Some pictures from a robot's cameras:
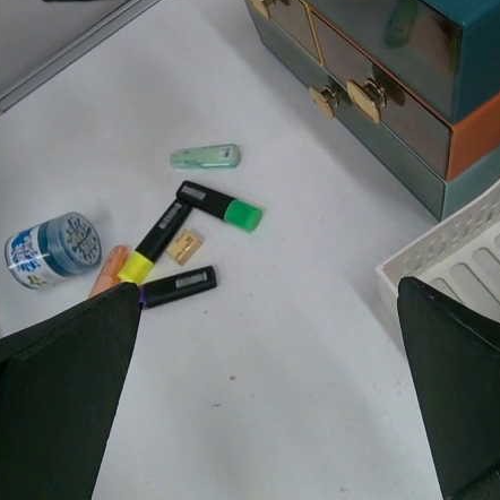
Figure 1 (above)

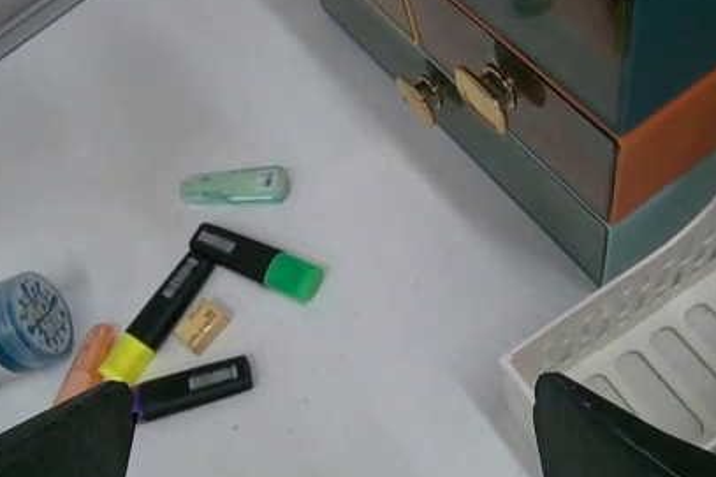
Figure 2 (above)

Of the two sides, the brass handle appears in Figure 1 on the right.
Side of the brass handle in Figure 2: right.
